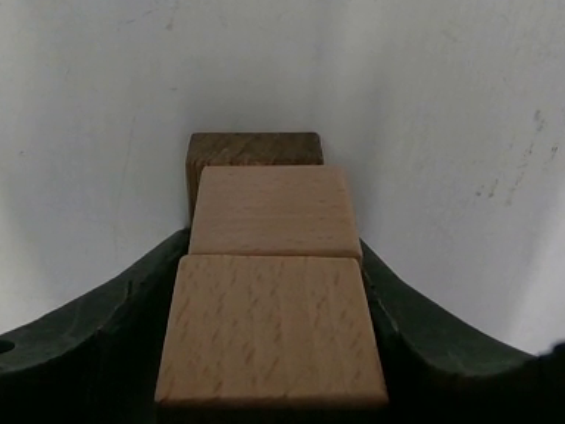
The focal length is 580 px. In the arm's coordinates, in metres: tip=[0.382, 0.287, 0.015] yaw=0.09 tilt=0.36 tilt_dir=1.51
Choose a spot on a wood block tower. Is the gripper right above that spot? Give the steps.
Wood block tower: pixel (271, 209)
Spot straight below the gripper: (265, 237)
Gap right in the image ≈ 0.002 m
Gap up in the image ≈ 0.030 m
Image right, in the arm's axes = (cos(yaw), sin(yaw)) = (cos(0.09), sin(0.09)) = (0.996, 0.090)
Image up, in the arm's axes = (-sin(yaw), cos(yaw)) = (-0.090, 0.996)
Move = gap right × image right + gap up × image up = 0.002 × (0.996, 0.090) + 0.030 × (-0.090, 0.996) = (-0.001, 0.030) m
Goal = tip + move = (0.382, 0.287) + (-0.001, 0.030) = (0.381, 0.317) m
Length of the move = √((-0.001)² + 0.030²) = 0.030 m
Lined up (within 0.02 m)? 0.030 ≥ 0.02, so no
